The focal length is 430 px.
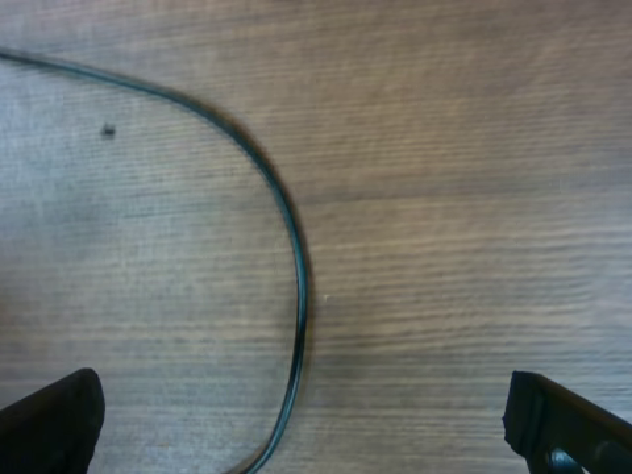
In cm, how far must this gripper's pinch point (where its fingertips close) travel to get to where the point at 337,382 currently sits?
5.7

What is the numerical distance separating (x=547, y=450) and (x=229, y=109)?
129 mm

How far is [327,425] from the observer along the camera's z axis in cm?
15.0

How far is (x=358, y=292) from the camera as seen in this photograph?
0.14 metres

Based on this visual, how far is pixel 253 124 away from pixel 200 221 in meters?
0.04

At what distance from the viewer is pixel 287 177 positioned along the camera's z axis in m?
0.14

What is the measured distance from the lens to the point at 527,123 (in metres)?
0.14

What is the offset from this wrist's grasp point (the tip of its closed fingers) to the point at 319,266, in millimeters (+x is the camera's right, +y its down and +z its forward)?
(2, -25, 51)

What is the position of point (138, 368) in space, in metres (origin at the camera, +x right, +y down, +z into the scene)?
(-0.065, 0.048, 0.156)

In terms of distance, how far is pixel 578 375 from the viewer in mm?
140

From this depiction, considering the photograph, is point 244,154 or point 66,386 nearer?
point 66,386

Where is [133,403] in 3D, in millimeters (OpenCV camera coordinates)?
(-68, 62, 157)

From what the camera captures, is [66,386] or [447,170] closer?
[66,386]

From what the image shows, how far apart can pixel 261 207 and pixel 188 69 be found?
0.05 metres

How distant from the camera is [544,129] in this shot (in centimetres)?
13.5

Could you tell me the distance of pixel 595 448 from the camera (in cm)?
7.0

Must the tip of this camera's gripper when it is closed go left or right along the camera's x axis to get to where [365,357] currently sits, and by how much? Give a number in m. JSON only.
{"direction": "right", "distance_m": 0.018}

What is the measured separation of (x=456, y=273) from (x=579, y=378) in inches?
2.10

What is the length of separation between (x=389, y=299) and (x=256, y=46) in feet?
0.32

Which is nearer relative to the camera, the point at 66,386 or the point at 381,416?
the point at 66,386

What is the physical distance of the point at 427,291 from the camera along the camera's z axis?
14.3 cm

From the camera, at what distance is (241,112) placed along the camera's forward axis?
0.14 m

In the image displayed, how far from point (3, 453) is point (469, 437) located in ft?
0.44

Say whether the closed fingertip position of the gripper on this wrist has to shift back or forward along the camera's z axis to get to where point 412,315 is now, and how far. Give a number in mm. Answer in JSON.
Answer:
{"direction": "forward", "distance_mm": 49}

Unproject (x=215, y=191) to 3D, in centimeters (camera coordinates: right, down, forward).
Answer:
(-3.5, -1.6, 14.8)
